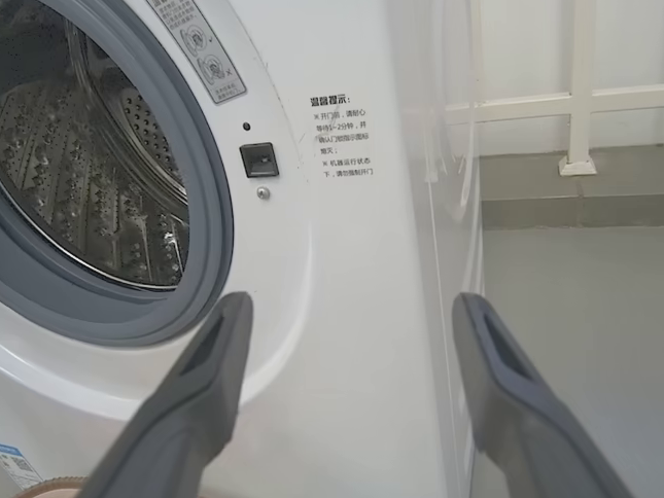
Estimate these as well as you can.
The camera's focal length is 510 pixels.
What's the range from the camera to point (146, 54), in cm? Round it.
The camera is 29 centimeters from point (146, 54).
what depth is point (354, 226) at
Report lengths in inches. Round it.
11 inches from the camera.
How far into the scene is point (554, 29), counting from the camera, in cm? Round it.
Approximately 85 centimeters.
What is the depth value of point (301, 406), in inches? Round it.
It's about 15 inches away.
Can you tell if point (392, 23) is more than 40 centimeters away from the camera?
Nope.
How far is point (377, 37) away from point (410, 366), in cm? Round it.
That's roughly 20 centimeters.
